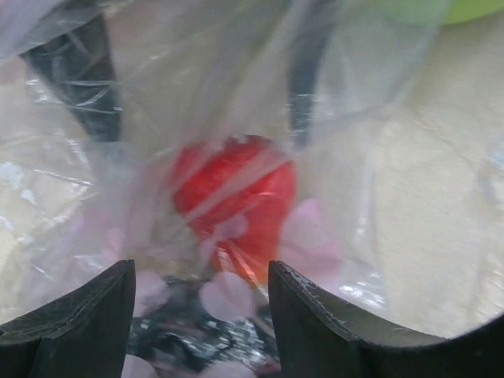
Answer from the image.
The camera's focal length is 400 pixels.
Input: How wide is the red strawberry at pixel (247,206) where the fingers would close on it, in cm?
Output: 5.5 cm
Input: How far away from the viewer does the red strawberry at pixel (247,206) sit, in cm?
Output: 19.1 cm
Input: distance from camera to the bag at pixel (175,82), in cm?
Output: 23.0 cm
